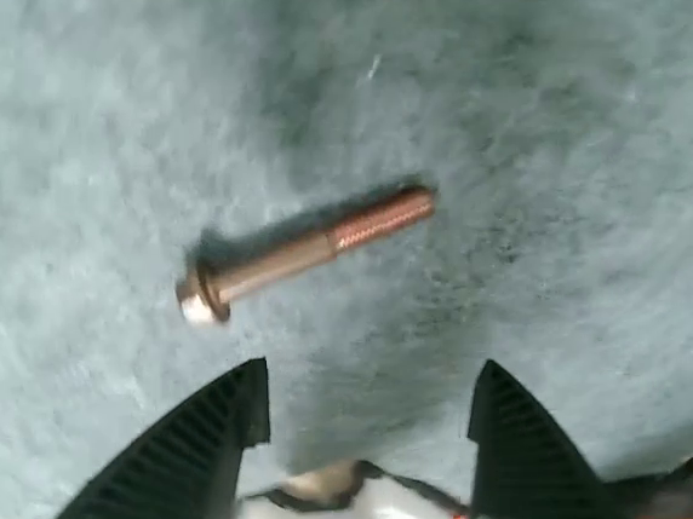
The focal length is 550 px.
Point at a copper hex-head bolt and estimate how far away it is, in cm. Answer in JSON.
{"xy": [206, 292], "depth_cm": 16.0}
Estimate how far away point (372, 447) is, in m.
0.226
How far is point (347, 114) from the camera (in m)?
0.138
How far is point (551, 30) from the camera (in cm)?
12.7
